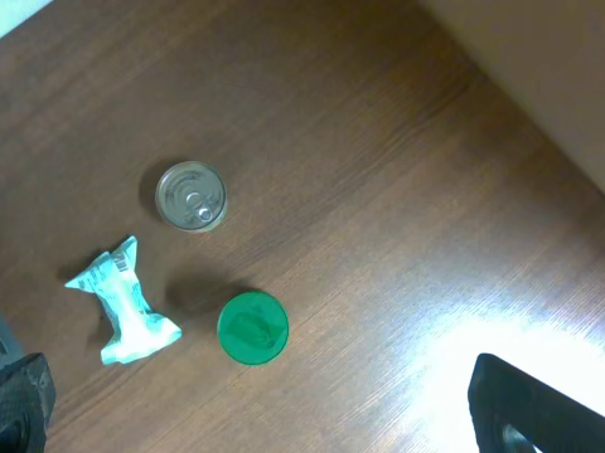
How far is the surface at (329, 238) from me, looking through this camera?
18.5 inches.

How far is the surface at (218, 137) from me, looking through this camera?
18.6 inches.

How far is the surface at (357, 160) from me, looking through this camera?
19.2 inches.

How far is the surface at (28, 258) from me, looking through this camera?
16.9 inches.

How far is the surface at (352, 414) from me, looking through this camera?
17.6 inches.

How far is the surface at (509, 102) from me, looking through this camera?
20.4 inches.

